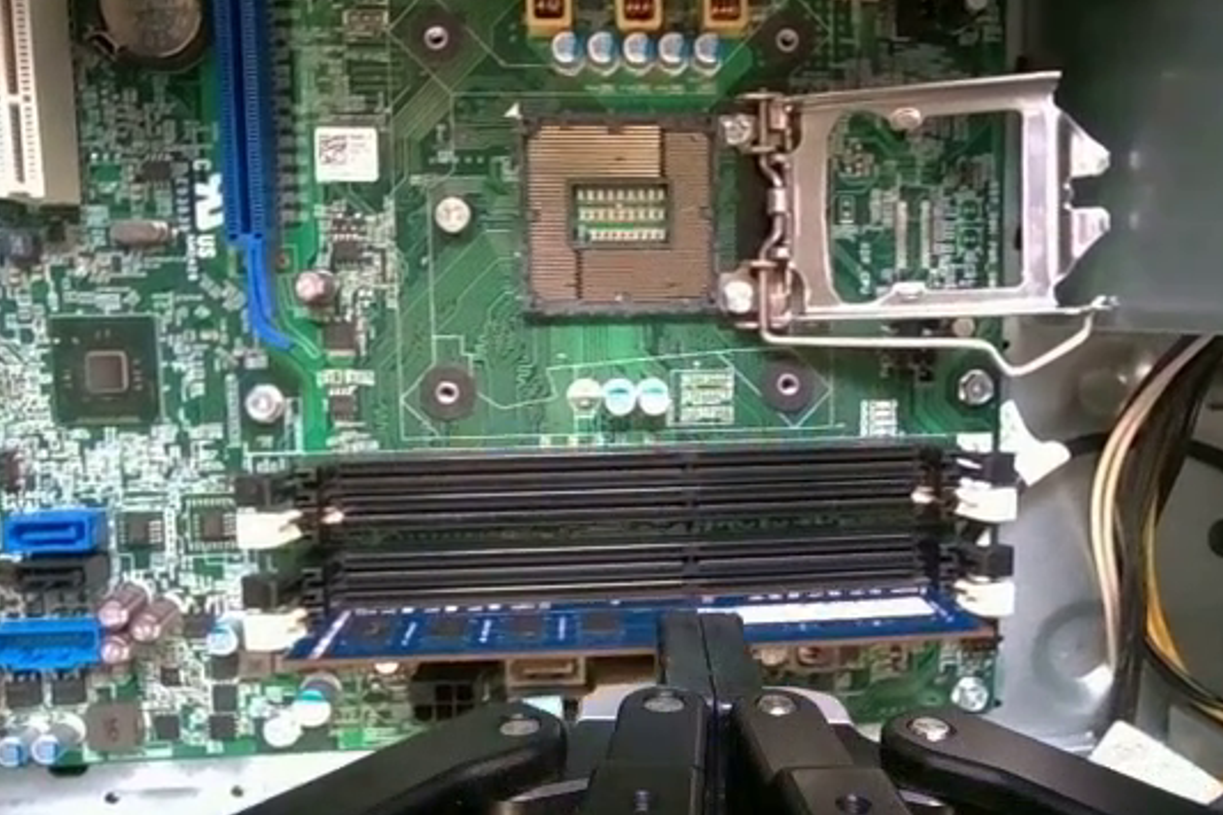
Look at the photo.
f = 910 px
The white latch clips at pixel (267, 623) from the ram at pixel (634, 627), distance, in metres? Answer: 0.074
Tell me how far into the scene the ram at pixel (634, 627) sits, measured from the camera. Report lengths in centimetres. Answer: 18.6
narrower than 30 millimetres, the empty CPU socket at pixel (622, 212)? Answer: No.
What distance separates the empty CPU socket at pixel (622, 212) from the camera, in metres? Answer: 0.197
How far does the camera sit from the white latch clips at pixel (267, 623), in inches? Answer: 7.2
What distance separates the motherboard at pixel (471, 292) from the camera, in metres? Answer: 0.197
